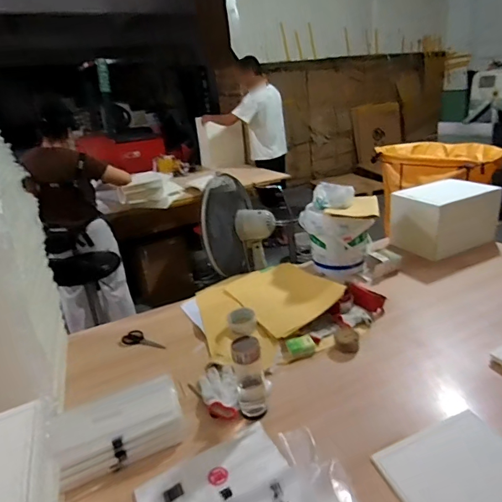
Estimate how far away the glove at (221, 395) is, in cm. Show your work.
Opposite edges: (215, 364), (221, 419)
Actual size ~ 14.3 cm
Apparent size = sqrt((221 - 215)**2 + (419 - 364)**2) = 55 px
Focal length ~ 390 px
Distance from the camera = focal length * actual size / apparent size = 390 * 14.3 / 55 = 101.4 cm
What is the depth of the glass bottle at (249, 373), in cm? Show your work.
Opposite edges: (244, 336), (256, 420)
Actual size ~ 19.6 cm
Apparent size = sqrt((256 - 244)**2 + (420 - 336)**2) = 85 px
Distance from the camera = focal length * actual size / apparent size = 390 * 19.6 / 85 = 89.9 cm
